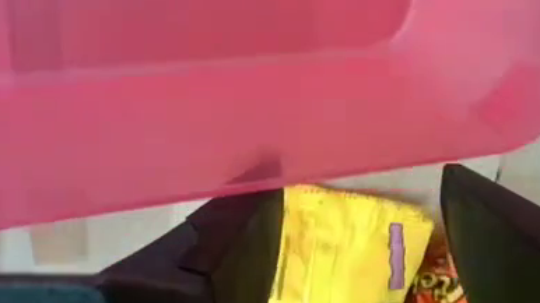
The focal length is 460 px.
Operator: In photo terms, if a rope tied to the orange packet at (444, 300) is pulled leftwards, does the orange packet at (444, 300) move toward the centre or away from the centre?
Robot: toward the centre
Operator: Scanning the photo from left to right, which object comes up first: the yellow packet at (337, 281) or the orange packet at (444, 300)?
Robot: the yellow packet
